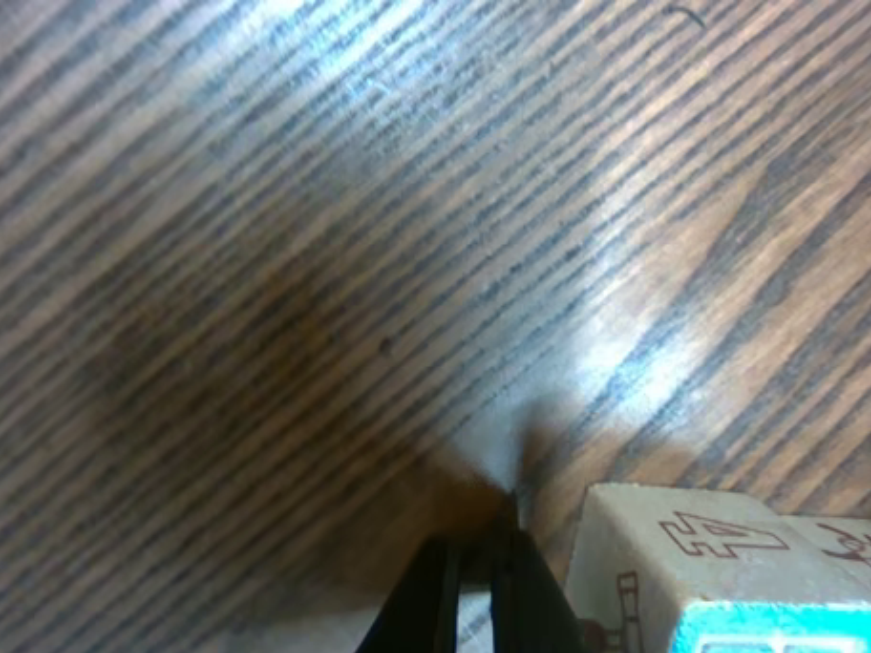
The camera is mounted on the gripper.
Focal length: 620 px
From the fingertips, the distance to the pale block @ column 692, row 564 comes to 1.4 in.
